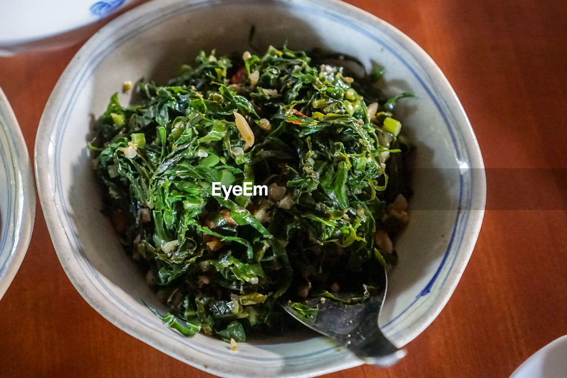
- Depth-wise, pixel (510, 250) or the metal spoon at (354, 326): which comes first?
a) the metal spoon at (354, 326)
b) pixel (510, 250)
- a
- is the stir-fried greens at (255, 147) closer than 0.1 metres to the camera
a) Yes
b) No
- b
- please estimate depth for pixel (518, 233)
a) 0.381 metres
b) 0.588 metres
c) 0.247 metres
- c
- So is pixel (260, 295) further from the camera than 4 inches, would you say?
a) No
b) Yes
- b
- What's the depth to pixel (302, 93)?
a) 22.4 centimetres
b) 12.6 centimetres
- a
